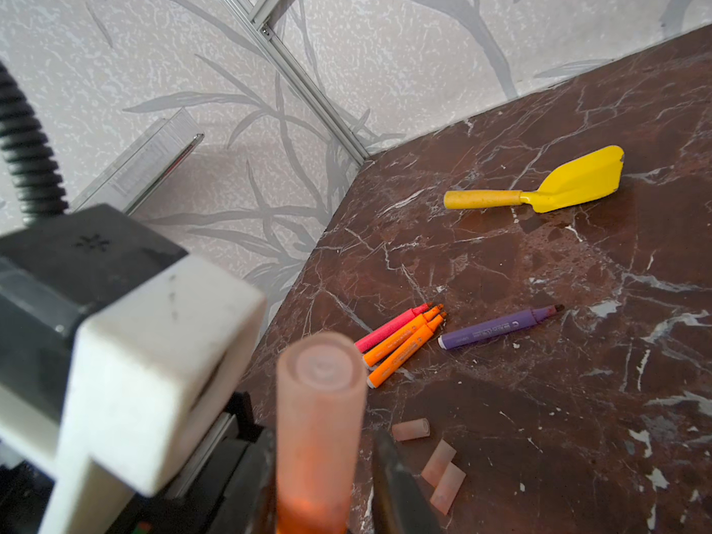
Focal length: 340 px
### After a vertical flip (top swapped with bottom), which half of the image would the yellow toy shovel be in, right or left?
right

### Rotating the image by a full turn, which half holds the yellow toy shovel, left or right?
right

